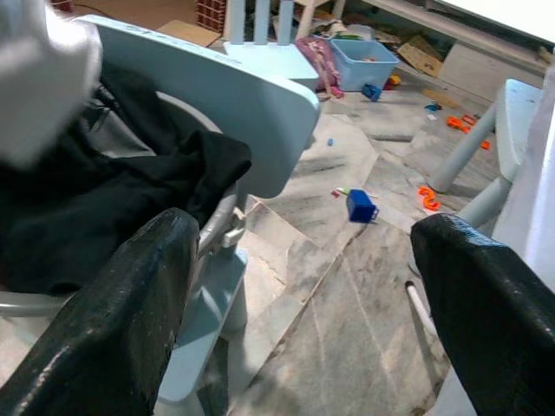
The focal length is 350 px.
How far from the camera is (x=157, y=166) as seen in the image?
369 millimetres

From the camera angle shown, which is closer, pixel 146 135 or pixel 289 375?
pixel 146 135

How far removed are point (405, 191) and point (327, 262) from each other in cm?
48.4

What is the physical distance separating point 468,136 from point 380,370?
2.663ft

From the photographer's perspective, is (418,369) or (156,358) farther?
(418,369)

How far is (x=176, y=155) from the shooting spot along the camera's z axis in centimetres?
37.2

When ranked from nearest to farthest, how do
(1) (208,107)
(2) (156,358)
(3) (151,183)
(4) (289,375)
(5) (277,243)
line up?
(2) (156,358) < (3) (151,183) < (1) (208,107) < (4) (289,375) < (5) (277,243)

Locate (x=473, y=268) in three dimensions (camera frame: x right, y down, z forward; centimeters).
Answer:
(4.1, 1.3, 7.3)

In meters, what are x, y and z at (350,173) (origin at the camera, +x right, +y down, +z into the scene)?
(0.282, -0.122, 1.338)

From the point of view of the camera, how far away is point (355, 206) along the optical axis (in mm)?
1142

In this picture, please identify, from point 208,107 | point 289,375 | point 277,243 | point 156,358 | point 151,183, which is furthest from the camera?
point 277,243

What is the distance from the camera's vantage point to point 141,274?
6.6cm

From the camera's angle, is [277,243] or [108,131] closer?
[108,131]

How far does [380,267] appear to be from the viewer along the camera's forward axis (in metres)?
1.082

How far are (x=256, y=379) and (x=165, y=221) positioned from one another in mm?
830

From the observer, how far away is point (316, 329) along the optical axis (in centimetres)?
91.7

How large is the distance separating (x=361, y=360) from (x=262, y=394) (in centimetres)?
26.5

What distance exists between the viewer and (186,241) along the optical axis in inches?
3.55

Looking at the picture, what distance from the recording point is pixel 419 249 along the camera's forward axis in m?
0.099

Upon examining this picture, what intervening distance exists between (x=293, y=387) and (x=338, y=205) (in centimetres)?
60.7

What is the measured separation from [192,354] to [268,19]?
1139 mm

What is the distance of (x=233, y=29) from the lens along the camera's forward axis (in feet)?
4.020

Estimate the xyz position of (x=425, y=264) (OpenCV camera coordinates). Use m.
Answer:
(0.041, 0.016, 0.096)
